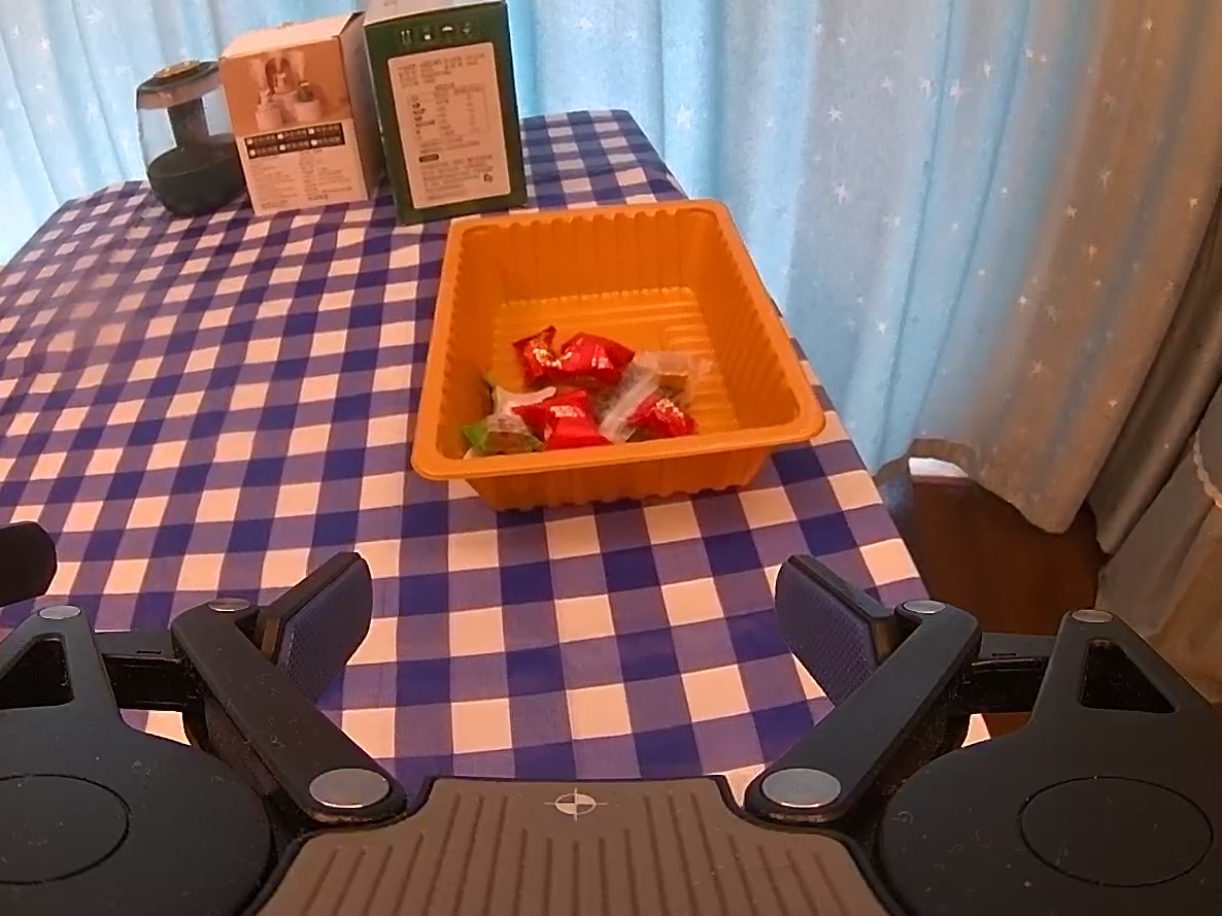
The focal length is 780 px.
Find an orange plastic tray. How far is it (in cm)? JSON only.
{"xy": [653, 275], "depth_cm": 60.4}
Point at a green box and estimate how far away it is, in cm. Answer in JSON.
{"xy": [435, 33], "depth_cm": 61.5}
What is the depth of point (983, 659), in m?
0.081
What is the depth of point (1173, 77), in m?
0.766
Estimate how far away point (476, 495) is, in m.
0.457
